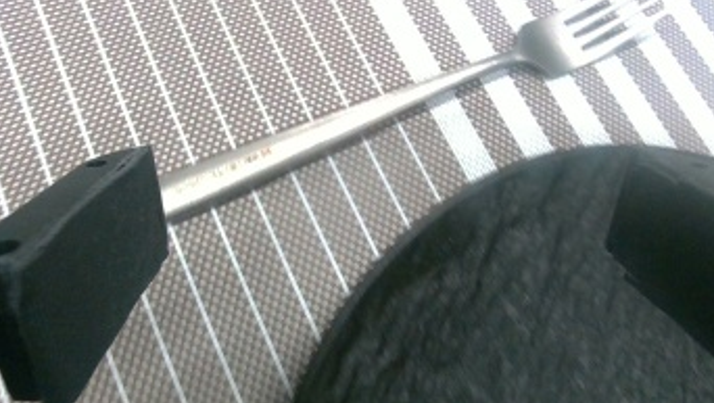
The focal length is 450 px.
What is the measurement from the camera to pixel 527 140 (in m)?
0.150

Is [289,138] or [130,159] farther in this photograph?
[289,138]

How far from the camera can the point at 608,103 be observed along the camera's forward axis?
6.30 inches

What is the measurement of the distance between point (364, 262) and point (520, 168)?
0.050 m

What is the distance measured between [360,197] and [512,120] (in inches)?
2.35

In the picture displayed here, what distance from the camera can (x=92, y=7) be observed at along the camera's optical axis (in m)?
0.142

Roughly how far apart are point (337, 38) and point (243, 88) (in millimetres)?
36

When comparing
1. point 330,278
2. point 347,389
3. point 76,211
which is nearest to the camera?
point 76,211

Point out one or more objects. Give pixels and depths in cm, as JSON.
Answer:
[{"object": "fork", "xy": [355, 120], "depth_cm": 14.4}]

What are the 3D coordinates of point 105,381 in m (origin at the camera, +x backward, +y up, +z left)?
(-0.113, -0.045, 0.063)

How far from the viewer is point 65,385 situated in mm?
62

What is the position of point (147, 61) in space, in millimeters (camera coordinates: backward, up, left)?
(-139, 43, 65)

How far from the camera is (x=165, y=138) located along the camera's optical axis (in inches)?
5.25

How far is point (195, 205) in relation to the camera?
0.129 m

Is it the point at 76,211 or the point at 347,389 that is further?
the point at 347,389

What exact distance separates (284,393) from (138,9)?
0.125 meters

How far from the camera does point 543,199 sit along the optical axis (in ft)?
0.399

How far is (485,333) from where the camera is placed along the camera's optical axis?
11.6 cm
